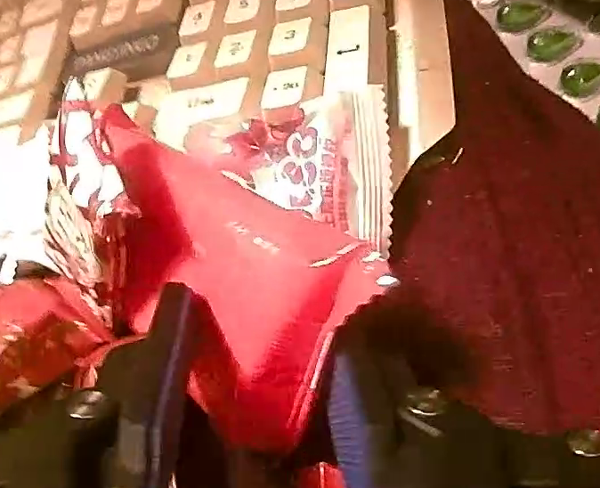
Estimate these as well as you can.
Input: Answer this for the image: pixel (x=148, y=252) closer to the camera than pixel (x=318, y=52)?
Output: Yes.
Input: Is pixel (x=320, y=322) or is pixel (x=446, y=47) the farther one from the camera?
Output: Pixel (x=446, y=47).
Input: Report the point-to-point distance between pixel (x=148, y=252) and pixel (x=450, y=84). (in centimeters)
Output: Approx. 9.4 cm.
Input: Quick one: depth of pixel (x=251, y=171) (centimeters)?
Output: Approx. 13.4 cm.
Input: What distance is pixel (x=450, y=84) from the camera at (centimeters)?
Output: Approx. 14.7 cm.
Input: If you measured straight from pixel (x=251, y=171) to pixel (x=320, y=322) with a ruler, what would you get (centimeters)?
Output: Approx. 4.8 cm.
